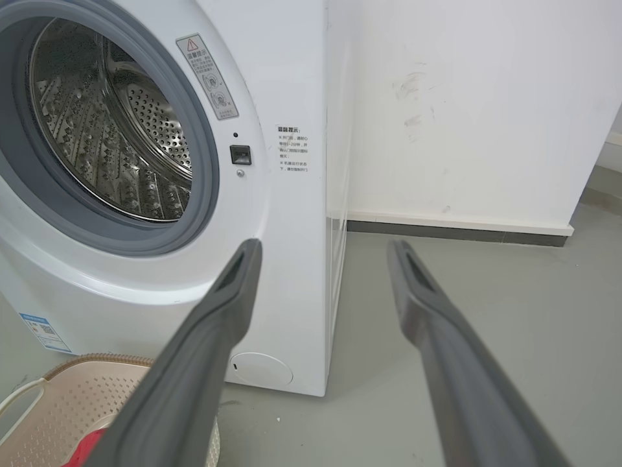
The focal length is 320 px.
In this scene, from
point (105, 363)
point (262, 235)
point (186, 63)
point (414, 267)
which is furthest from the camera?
point (105, 363)

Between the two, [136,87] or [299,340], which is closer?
[299,340]

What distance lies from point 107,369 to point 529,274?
101.6cm

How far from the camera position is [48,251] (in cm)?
52.0

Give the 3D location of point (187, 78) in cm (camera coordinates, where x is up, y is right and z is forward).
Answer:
(15.9, -12.7, 32.6)

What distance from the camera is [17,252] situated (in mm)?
505

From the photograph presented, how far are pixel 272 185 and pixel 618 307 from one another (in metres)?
0.933

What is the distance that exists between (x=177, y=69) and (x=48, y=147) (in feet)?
1.124

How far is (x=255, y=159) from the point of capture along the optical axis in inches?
14.13

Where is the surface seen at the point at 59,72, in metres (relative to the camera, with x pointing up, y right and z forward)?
(0.285, -0.447, 0.558)

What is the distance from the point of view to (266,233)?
39.0 cm

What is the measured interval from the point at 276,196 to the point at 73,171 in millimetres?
413

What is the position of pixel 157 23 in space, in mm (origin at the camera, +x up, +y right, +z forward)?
(199, -146, 299)

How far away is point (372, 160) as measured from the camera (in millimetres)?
932

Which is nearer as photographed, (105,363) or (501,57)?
(105,363)

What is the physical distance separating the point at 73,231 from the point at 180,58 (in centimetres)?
33.0

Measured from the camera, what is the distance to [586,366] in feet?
2.069

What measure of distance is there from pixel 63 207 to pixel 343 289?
24.53 inches

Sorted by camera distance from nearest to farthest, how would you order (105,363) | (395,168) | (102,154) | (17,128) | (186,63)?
(186,63)
(17,128)
(105,363)
(102,154)
(395,168)

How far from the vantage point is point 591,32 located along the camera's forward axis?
655 mm

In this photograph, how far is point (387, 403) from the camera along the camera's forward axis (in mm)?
601

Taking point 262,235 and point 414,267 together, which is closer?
point 414,267

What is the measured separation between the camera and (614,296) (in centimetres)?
78.1
